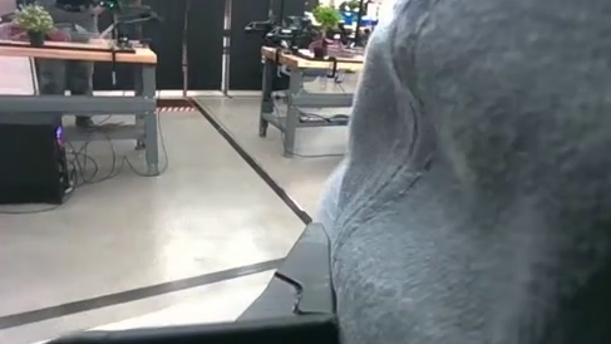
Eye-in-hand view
Which of point (215, 44) and point (161, 246) is the camera farther from?
Answer:
Point (215, 44)
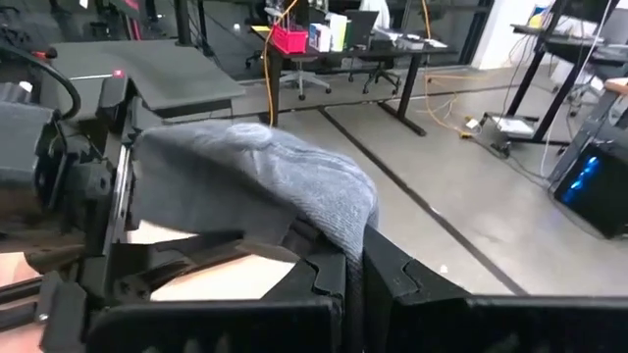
Which of point (542, 153) and point (533, 107) is the camera farther from?
Answer:
Point (533, 107)
